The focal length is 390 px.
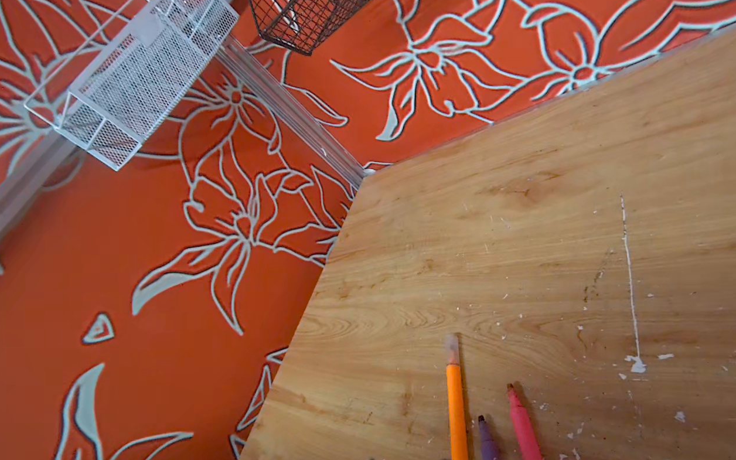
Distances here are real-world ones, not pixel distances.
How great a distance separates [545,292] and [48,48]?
733 millimetres

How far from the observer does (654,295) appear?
12.21 inches

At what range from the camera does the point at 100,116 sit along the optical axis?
0.510 m

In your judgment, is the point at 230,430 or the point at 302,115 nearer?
the point at 230,430

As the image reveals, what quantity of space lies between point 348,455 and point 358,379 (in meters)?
0.091

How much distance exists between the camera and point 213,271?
0.706 m

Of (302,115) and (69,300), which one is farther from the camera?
(302,115)

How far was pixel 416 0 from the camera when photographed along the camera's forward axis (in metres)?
0.572

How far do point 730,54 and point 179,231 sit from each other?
0.767 m

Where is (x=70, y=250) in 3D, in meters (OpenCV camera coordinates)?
(-0.410, 0.030, 0.591)

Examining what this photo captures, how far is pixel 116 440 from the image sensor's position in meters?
0.582

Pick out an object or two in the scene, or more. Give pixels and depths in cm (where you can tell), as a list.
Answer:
- orange pen (456,415): 37.2 cm
- clear cap (452,346)

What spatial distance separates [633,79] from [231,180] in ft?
2.120

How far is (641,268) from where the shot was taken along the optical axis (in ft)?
1.087

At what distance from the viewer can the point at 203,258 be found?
0.700 meters

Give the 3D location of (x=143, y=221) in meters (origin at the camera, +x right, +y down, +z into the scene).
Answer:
(-0.345, -0.009, 0.654)

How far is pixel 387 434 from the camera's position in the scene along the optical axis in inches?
17.17

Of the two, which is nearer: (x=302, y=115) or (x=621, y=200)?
(x=621, y=200)
